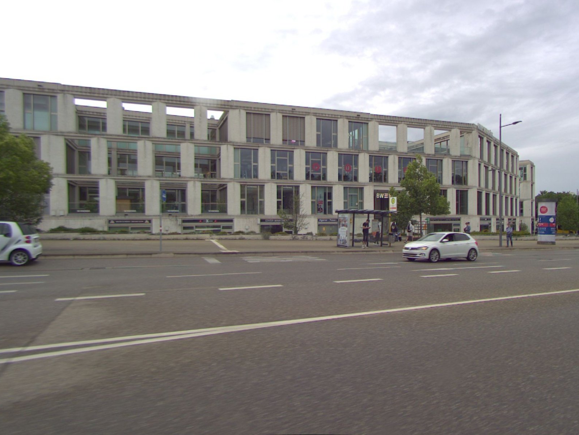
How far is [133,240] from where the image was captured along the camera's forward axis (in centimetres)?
2271

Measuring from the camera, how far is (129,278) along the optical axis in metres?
10.0

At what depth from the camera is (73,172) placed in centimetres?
3670

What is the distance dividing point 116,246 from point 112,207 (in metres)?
20.9

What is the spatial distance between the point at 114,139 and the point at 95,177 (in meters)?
4.25

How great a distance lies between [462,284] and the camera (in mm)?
8542

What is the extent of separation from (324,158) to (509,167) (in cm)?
4534

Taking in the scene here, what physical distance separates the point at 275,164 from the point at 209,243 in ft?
69.8

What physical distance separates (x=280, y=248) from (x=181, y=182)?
30.6 meters

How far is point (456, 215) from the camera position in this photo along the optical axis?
48.2 metres

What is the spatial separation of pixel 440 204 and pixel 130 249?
19.7 meters

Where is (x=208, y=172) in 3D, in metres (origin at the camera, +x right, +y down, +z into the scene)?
(-10.69, -5.80, 48.45)

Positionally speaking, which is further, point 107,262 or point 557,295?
point 107,262

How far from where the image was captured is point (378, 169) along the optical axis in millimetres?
45621

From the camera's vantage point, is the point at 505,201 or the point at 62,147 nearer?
the point at 62,147

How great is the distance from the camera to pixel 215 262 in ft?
49.0

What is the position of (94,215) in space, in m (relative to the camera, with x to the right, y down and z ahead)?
(-19.51, -0.22, 37.13)

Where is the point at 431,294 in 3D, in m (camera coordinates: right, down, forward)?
(2.92, 1.52, 7.13)

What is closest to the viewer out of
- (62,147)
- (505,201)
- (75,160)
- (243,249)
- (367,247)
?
(243,249)

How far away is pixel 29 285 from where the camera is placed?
870 cm

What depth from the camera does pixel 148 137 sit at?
3845cm

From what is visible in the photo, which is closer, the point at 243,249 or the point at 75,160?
the point at 243,249

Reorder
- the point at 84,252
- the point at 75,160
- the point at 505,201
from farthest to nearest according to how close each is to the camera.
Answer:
the point at 505,201, the point at 75,160, the point at 84,252
